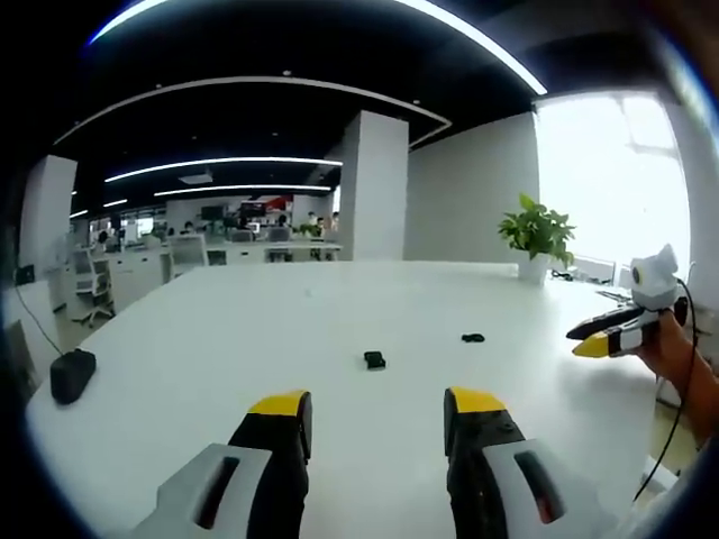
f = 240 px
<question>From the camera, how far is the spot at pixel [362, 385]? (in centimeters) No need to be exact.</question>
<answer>I'd say 21 cm.</answer>
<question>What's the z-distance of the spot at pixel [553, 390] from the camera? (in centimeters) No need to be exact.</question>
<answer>18 cm, roughly.</answer>
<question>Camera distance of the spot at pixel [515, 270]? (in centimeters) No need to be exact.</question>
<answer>The camera is 115 cm from the spot at pixel [515, 270].</answer>
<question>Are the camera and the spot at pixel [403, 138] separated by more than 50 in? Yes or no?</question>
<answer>Yes.</answer>
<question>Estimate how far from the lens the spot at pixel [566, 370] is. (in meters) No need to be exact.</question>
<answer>It's about 0.21 m away.</answer>
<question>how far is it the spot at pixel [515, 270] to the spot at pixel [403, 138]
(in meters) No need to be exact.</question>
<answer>~1.89 m</answer>
